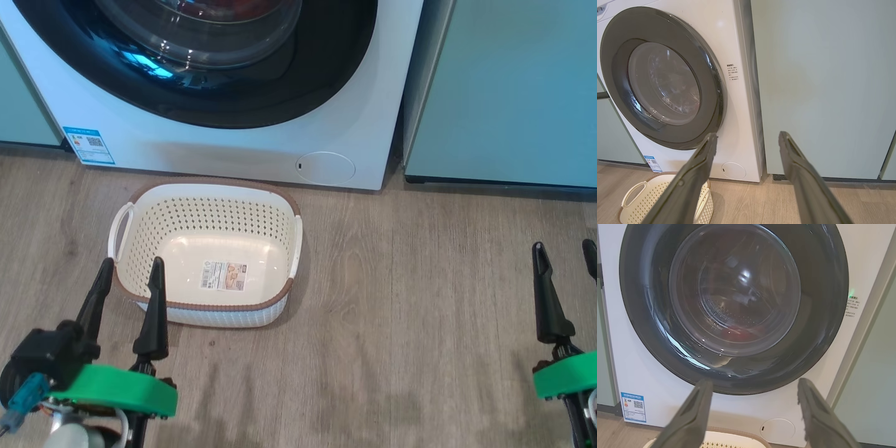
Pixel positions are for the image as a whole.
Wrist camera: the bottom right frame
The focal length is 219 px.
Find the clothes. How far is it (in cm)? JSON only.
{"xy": [738, 335], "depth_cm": 57.4}
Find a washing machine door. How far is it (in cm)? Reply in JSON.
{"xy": [733, 289], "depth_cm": 52.7}
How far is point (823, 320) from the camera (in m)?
0.501
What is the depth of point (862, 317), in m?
0.534
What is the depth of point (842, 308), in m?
0.481
